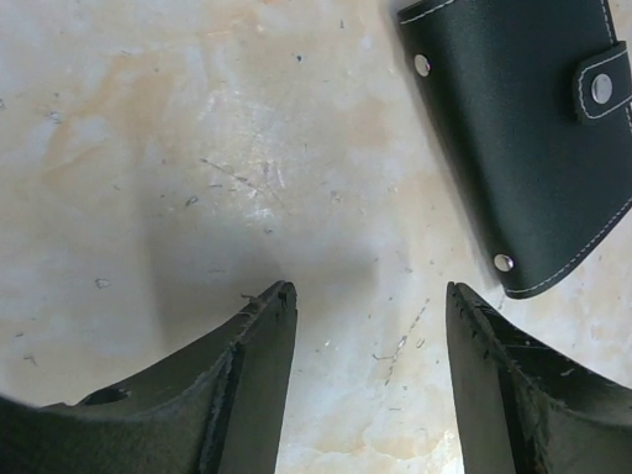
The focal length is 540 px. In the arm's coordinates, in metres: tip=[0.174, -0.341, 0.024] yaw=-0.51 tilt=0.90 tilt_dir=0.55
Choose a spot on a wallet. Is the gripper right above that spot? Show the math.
Wallet: pixel (520, 57)
Spot straight below the gripper: (339, 285)
Error right in the image ~ 0.051 m
Error up in the image ~ 0.070 m
Image right, in the arm's axes = (cos(yaw), sin(yaw)) = (cos(-0.51), sin(-0.51)) = (0.873, -0.488)
Image up, in the arm's axes = (-sin(yaw), cos(yaw)) = (0.488, 0.873)
Move = error right * image right + error up * image up = 0.051 * (0.873, -0.488) + 0.070 * (0.488, 0.873) = (0.079, 0.036) m
Goal = tip + move = (0.174, -0.341) + (0.079, 0.036) = (0.253, -0.305) m
Distance to move = sqrt(0.079**2 + 0.036**2) = 0.087 m
Lined up (within 0.02 m)? 0.087 >= 0.02, so no
